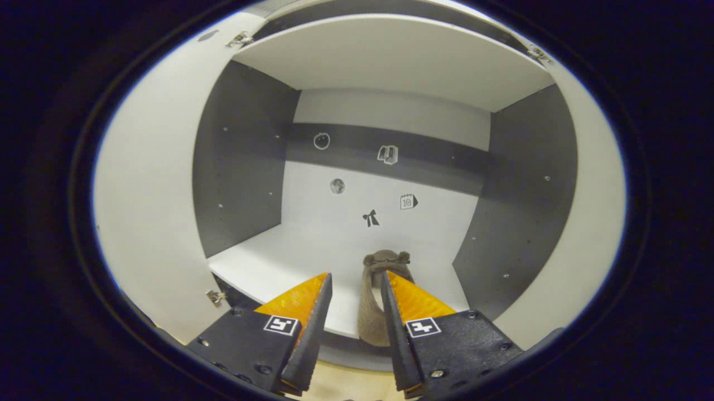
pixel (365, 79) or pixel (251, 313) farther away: Pixel (365, 79).
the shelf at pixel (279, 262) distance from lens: 12.8 inches.
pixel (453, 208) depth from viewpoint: 14.6 inches.
